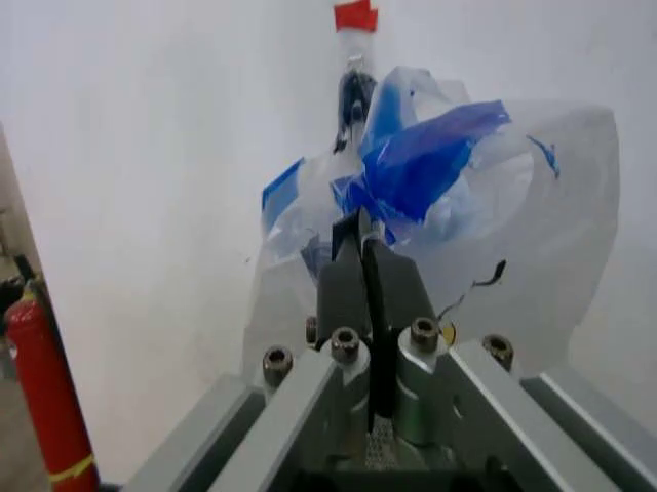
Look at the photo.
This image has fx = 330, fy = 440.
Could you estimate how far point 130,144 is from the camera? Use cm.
Looks like 59.9 cm.
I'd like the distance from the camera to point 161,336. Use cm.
Roughly 66.0 cm from the viewpoint.
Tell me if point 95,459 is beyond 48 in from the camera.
No.
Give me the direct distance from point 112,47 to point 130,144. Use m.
About 0.124 m, straight-line.
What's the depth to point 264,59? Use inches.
About 19.4 in.
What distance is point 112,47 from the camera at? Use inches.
Point 112,47 sits about 22.5 in away.
